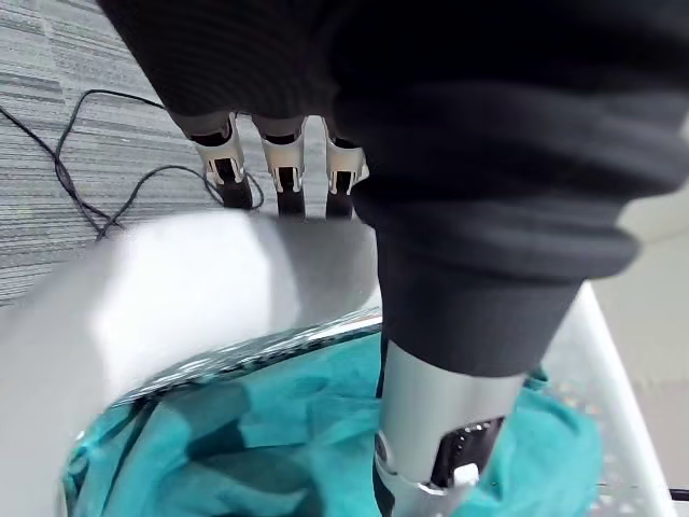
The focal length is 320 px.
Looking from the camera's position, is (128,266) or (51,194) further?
(51,194)

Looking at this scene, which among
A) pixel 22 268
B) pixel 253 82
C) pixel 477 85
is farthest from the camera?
pixel 22 268

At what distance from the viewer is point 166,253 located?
7.2 centimetres

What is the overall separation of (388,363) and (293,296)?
2.6 centimetres

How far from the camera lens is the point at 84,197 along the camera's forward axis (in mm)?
537

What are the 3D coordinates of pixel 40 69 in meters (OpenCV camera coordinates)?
(-0.539, -0.345, 0.556)

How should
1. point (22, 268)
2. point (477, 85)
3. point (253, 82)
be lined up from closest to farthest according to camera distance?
point (477, 85)
point (253, 82)
point (22, 268)

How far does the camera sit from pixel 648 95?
0.040 meters

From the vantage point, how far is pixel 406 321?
59 millimetres

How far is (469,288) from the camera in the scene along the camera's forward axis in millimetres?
50

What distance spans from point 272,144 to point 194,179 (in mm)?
611

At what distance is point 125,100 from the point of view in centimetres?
63.4

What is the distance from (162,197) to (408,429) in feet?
2.248

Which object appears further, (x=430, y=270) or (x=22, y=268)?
(x=22, y=268)

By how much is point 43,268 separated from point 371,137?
62.0cm

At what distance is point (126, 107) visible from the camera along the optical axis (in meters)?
0.631

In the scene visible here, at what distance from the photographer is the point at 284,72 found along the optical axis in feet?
0.203

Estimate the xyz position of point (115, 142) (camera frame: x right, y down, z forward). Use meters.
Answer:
(-0.432, -0.231, 0.597)

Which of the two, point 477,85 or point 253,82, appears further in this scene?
point 253,82

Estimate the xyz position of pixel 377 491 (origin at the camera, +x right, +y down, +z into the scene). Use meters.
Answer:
(0.006, 0.051, 0.075)

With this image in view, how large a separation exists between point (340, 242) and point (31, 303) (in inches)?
2.69

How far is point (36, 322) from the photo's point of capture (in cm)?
7.0

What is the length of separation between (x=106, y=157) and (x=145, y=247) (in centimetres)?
66.9
